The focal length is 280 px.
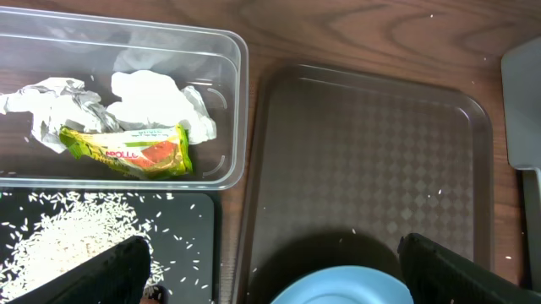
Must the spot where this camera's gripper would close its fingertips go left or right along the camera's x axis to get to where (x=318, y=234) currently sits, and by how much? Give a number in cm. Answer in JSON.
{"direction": "right", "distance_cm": 5.2}

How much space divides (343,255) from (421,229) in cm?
10.4

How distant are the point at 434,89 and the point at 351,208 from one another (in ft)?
0.63

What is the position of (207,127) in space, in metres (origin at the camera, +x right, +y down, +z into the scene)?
(-0.066, -0.025, 0.275)

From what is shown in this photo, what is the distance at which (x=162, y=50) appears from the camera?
10.00 inches

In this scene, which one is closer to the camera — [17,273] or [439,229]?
[17,273]

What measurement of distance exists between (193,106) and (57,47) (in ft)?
0.52

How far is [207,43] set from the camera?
23.9 centimetres

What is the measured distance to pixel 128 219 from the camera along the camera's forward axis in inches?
11.14

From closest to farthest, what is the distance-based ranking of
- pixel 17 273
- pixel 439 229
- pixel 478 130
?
pixel 17 273
pixel 439 229
pixel 478 130

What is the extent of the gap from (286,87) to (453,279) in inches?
11.33

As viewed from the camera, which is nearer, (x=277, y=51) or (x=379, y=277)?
(x=379, y=277)

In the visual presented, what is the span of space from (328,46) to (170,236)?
11.51 inches

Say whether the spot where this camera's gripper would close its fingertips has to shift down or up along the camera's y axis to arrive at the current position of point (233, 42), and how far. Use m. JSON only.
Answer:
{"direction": "up", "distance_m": 0.126}

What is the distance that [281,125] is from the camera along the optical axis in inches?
12.78

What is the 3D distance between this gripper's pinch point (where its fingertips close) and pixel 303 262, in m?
0.23

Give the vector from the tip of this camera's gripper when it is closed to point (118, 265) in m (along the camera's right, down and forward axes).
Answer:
(-0.043, -0.002, -0.018)

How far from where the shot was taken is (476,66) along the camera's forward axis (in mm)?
378

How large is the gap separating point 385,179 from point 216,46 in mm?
243

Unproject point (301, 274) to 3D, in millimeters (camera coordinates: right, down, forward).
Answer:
(31, 135, 302)

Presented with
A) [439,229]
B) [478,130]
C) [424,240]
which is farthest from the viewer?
[478,130]

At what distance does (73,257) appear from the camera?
27.0 centimetres

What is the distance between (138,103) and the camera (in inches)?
10.96

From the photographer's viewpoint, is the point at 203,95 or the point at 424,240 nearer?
the point at 424,240

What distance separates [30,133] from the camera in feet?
0.93

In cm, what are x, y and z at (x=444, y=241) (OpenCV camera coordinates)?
(20.8, 10.8, 33.2)

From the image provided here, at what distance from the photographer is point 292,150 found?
322mm
